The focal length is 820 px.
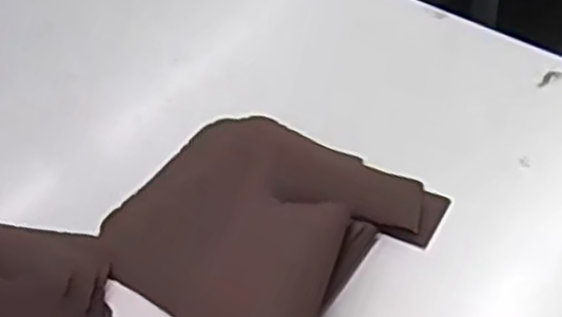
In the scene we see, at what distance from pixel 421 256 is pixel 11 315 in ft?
0.654

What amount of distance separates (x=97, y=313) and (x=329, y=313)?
110 millimetres

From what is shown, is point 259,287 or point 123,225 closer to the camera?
point 259,287

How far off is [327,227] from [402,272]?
1.72 inches

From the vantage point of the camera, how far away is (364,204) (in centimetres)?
40.9

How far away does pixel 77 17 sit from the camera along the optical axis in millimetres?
583

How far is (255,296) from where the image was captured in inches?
15.02

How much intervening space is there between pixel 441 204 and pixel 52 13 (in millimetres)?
315

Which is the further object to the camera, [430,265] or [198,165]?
[198,165]

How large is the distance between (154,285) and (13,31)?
0.250 metres

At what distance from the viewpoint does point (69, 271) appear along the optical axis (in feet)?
1.297

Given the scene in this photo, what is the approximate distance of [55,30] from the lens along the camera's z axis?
0.572 m

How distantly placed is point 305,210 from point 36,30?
0.873ft

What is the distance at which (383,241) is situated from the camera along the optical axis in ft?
1.348

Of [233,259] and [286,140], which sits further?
[286,140]

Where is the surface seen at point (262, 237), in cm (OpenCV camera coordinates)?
(-0.9, 3.9, 40.0)

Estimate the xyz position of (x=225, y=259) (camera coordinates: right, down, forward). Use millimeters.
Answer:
(-27, 49, 398)

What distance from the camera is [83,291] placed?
1.282 feet

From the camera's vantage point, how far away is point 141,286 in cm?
40.1

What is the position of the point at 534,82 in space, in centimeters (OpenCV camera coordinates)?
(15.2, -4.5, 49.3)

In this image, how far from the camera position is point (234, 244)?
40.1 centimetres
